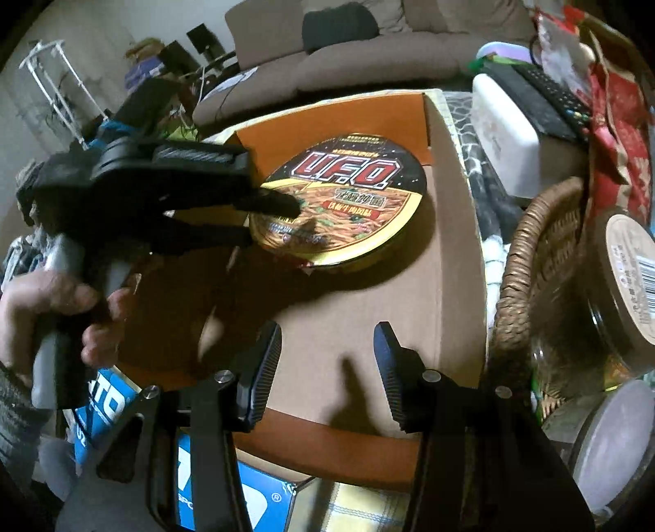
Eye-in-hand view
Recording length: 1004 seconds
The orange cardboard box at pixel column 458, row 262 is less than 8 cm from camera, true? No.
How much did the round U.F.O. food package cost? Can't tell from the photo
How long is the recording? 1004 seconds
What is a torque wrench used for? It tightens a bolt or nut to a specific torque.
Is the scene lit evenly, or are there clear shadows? The lighting is uneven, with clear shadows inside the open box.
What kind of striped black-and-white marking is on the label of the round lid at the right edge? Barcode
